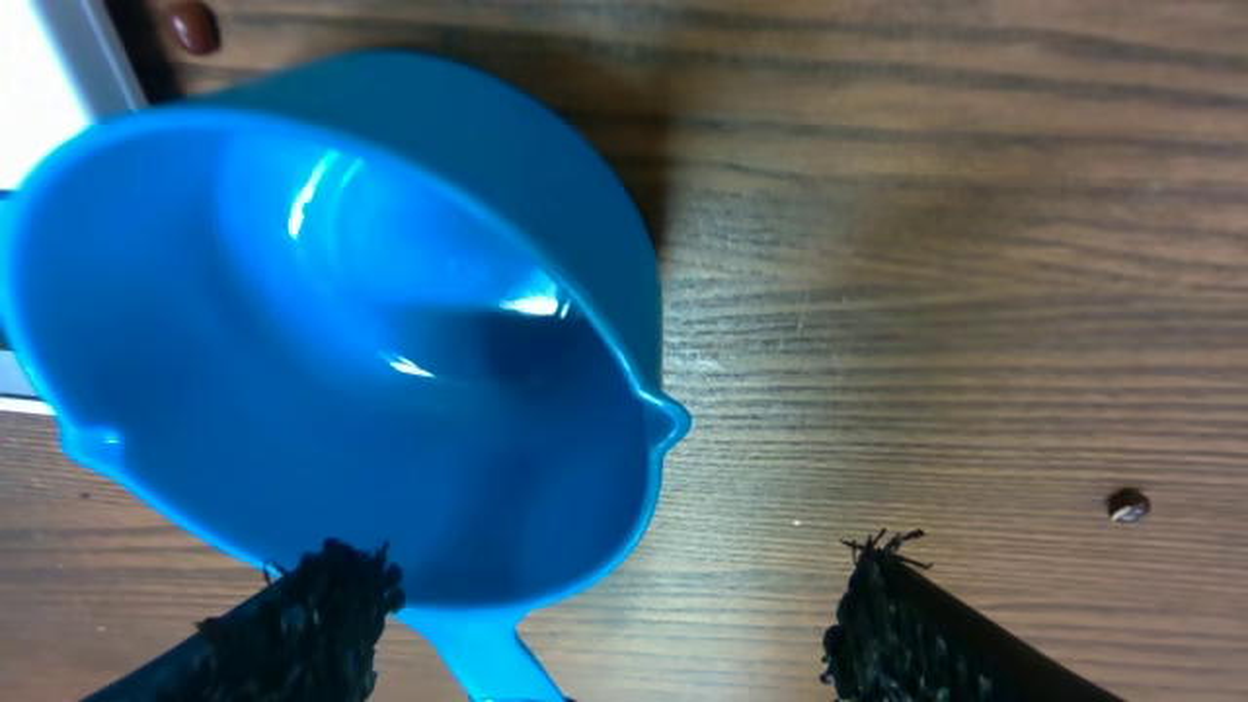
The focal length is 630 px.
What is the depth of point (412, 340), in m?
0.128
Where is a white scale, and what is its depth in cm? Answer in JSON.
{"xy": [67, 75], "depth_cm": 8.8}
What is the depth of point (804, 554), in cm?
16.3
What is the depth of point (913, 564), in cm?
15.3
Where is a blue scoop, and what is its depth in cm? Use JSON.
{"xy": [332, 301], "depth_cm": 12.3}
